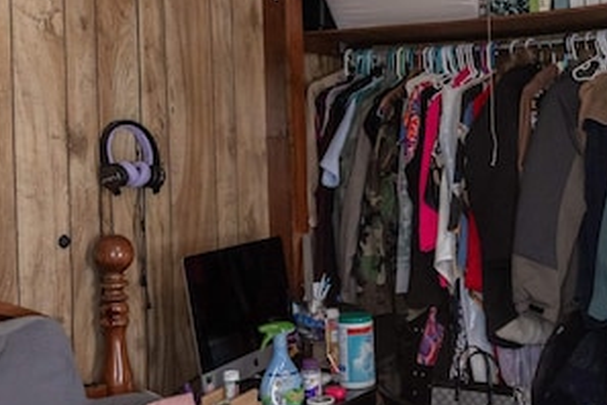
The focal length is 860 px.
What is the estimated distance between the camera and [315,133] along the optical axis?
324 cm

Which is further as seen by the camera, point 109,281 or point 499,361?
point 499,361

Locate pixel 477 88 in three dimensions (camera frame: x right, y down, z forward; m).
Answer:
(0.59, -0.38, 2.86)

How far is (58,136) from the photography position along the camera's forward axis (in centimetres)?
246

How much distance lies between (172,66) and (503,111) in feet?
3.51

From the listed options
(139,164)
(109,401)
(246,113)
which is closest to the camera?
(109,401)

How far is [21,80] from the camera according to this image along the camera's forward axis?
7.77ft

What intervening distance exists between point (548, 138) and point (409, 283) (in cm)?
72

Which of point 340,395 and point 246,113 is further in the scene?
point 246,113

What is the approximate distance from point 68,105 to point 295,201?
0.95 m

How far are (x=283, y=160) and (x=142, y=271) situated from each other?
2.31 ft

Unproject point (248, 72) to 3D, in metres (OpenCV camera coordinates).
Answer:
(-0.19, -0.46, 3.10)

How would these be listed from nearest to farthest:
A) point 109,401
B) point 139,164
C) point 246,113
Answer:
point 109,401 < point 139,164 < point 246,113

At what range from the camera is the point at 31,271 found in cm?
240

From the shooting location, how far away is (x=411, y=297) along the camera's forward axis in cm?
296

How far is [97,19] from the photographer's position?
257 centimetres

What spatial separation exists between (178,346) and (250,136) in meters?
0.77

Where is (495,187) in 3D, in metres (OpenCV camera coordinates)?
(0.60, -0.05, 2.67)

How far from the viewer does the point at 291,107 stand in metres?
3.12

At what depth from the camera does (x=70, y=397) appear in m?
2.09

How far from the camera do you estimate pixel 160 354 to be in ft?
9.20

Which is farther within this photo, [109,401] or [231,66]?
[231,66]

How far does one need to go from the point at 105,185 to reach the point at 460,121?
115cm
